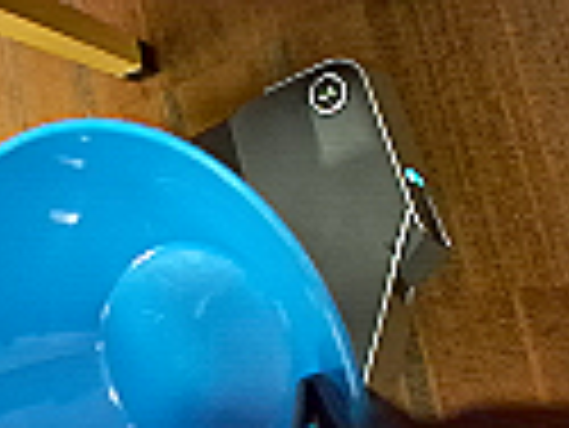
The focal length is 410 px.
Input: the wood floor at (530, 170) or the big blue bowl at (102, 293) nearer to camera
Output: big blue bowl
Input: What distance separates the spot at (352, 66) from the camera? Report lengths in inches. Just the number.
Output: 22.6
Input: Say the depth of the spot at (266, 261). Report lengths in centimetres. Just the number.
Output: 15.3
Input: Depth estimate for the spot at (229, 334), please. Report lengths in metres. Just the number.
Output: 0.174
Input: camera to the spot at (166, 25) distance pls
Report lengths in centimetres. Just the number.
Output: 104.0
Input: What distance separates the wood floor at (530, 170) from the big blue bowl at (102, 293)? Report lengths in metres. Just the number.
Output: 0.742
